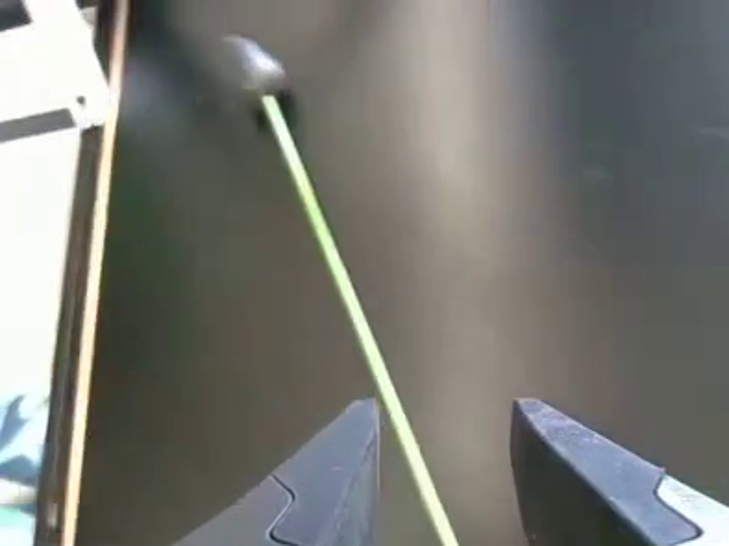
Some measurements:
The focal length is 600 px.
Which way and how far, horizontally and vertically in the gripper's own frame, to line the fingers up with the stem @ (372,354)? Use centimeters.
2.6 left / 6.7 down

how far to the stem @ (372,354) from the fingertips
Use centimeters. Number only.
20.4

